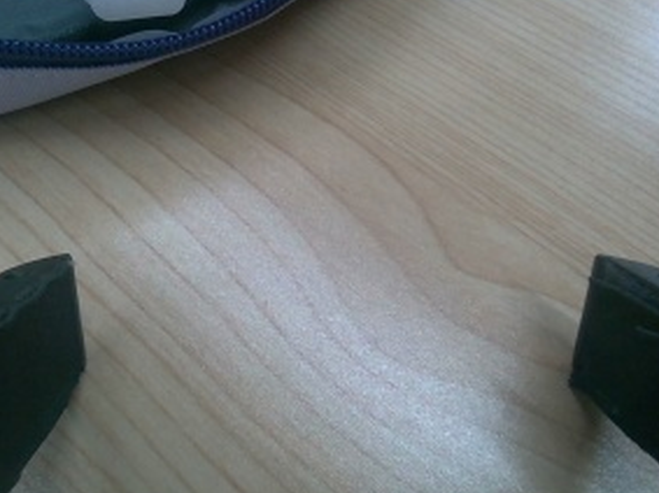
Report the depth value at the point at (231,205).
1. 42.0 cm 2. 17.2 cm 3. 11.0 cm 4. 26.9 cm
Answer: 3. 11.0 cm
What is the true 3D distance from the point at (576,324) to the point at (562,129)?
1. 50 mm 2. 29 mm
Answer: 1. 50 mm
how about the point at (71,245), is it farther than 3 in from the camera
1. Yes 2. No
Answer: 1. Yes
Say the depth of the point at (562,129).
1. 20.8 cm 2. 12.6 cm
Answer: 2. 12.6 cm
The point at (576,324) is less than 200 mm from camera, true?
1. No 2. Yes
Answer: 2. Yes
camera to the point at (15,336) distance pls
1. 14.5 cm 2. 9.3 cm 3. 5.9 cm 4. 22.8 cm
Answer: 3. 5.9 cm
